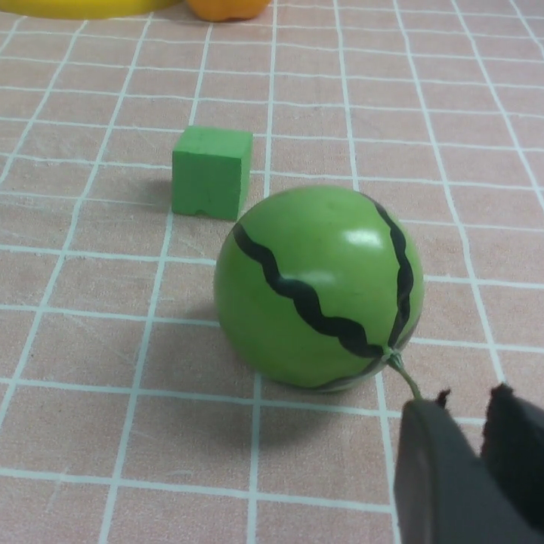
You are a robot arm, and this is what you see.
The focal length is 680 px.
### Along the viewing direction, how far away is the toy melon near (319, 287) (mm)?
around 223 millimetres

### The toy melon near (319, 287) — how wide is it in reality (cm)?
around 7.4 centimetres

